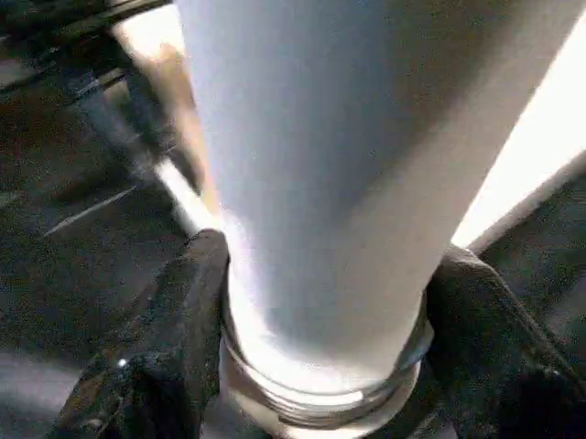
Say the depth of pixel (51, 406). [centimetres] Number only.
12.4

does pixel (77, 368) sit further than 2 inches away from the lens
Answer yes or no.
Yes

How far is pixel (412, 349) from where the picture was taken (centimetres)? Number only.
8.3

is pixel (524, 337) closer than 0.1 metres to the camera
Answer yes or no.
Yes

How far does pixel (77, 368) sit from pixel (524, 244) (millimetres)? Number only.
195

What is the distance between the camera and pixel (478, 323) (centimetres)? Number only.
7.2

